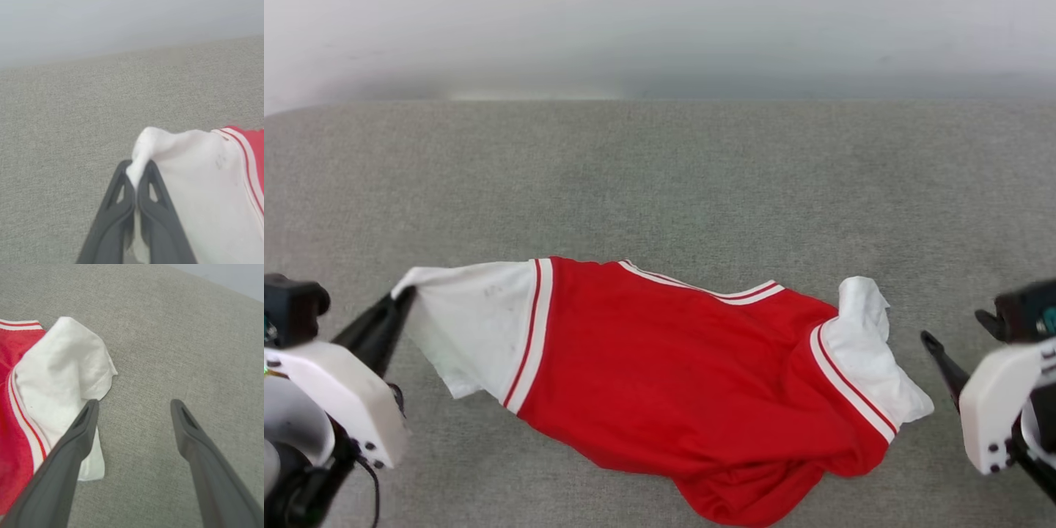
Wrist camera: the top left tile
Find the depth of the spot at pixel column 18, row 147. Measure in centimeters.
Maybe 30 cm.
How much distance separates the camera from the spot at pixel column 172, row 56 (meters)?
Looks like 0.41 m.
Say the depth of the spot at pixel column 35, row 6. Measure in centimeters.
52 cm, roughly.
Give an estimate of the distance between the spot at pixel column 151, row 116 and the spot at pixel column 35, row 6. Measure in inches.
About 14 in apart.
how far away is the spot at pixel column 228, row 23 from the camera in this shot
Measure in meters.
0.60 m from the camera.
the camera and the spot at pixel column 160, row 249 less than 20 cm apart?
yes
